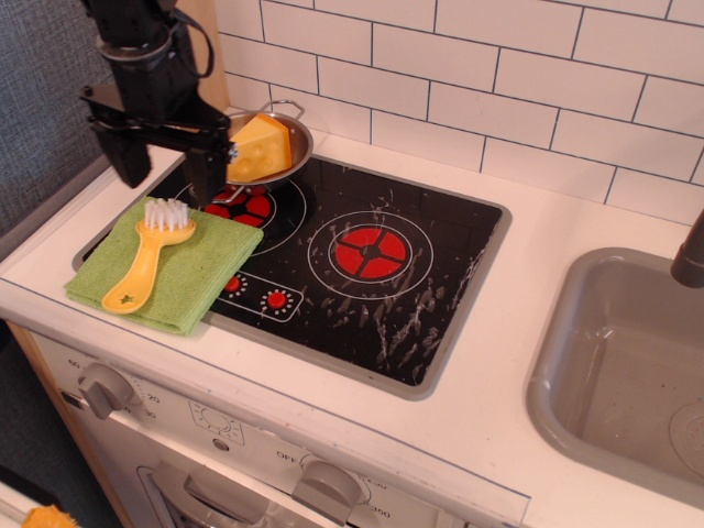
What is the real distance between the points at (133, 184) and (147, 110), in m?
0.076
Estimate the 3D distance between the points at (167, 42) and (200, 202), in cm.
10.8
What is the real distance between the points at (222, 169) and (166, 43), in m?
0.095
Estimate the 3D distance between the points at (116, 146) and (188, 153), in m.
0.056
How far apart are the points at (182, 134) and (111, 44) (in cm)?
7.1
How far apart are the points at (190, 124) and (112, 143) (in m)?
0.063
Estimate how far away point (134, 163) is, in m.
0.454
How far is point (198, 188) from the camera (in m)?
0.432
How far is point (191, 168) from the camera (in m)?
0.418
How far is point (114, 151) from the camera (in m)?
0.432
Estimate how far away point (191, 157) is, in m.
0.411
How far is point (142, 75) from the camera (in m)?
0.379
